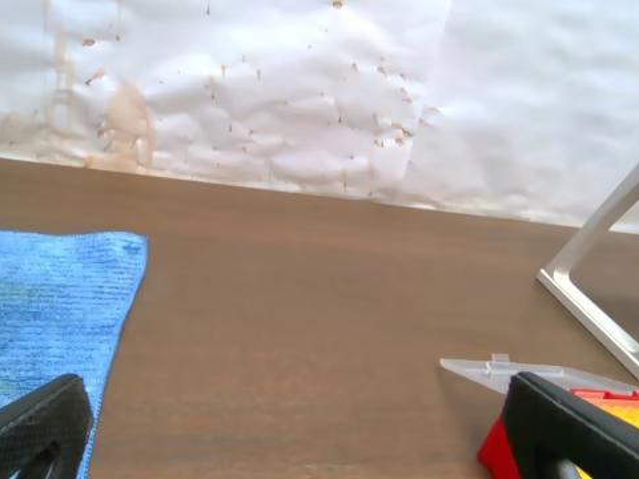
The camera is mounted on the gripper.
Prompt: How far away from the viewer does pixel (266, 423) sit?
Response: 29.2 cm.

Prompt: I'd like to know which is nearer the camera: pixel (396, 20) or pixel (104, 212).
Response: Pixel (104, 212).

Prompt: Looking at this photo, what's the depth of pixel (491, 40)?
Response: 59.9 cm.

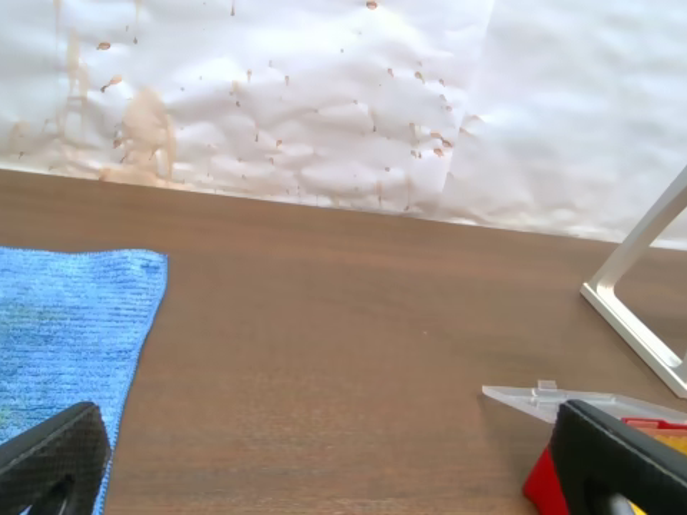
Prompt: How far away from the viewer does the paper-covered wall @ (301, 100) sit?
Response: 58.3 cm.

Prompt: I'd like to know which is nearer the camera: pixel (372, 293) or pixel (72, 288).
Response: Pixel (72, 288).

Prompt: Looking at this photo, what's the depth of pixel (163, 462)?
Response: 27.0 cm.

